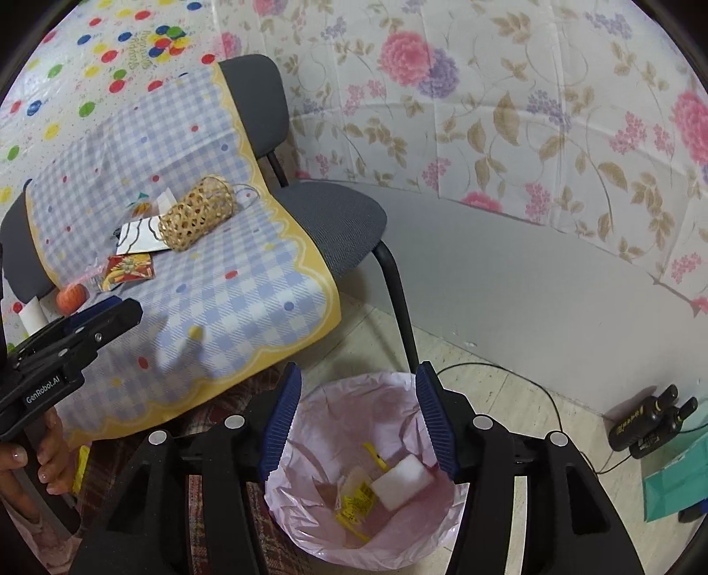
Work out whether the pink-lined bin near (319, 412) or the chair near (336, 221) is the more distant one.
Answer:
The pink-lined bin
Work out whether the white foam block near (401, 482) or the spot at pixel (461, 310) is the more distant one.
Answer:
The spot at pixel (461, 310)
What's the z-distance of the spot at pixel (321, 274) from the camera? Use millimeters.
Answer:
269 mm
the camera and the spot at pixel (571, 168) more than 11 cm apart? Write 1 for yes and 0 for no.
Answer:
1
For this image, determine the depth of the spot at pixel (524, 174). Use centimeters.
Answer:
33.5 cm
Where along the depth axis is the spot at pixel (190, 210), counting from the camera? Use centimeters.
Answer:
35.5 cm
